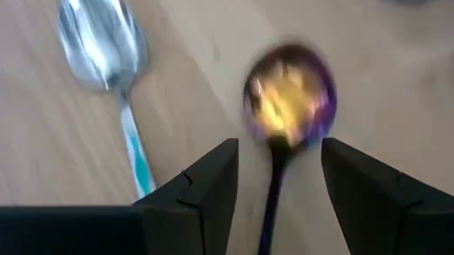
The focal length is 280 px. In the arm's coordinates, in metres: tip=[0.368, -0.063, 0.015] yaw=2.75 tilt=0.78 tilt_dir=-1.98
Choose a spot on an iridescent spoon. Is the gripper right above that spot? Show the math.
Iridescent spoon: at (290, 107)
Going straight down, the gripper lands at: (277, 153)
Error right in the image ~ 0.005 m
Error up in the image ~ 0.018 m
Image right, in the arm's axes = (cos(yaw), sin(yaw)) = (cos(2.75), sin(2.75)) = (-0.924, 0.382)
Image up, in the arm's axes = (-sin(yaw), cos(yaw)) = (-0.382, -0.924)
Move = error right * image right + error up * image up = 0.005 * (-0.924, 0.382) + 0.018 * (-0.382, -0.924) = (-0.011, -0.015) m
Target = tip + move = (0.368, -0.063) + (-0.011, -0.015) = (0.357, -0.078) m
Distance to move = sqrt((-0.011)**2 + (-0.015)**2) = 0.019 m
Lined up (within 0.02 m)? 0.019 < 0.02, so yes
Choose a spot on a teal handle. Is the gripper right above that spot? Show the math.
Teal handle: at (137, 151)
Going straight down, the gripper lands at: (277, 153)
Error right in the image ~ -0.060 m
Error up in the image ~ 0.000 m
Image right, in the arm's axes = (cos(yaw), sin(yaw)) = (cos(2.75), sin(2.75)) = (-0.924, 0.382)
Image up, in the arm's axes = (-sin(yaw), cos(yaw)) = (-0.382, -0.924)
Move = error right * image right + error up * image up = -0.060 * (-0.924, 0.382) + 0.000 * (-0.382, -0.924) = (0.055, -0.023) m
Target = tip + move = (0.368, -0.063) + (0.055, -0.023) = (0.423, -0.086) m
Distance to move = sqrt(0.055**2 + (-0.023)**2) = 0.060 m
Lined up (within 0.02 m)? 0.060 >= 0.02, so no
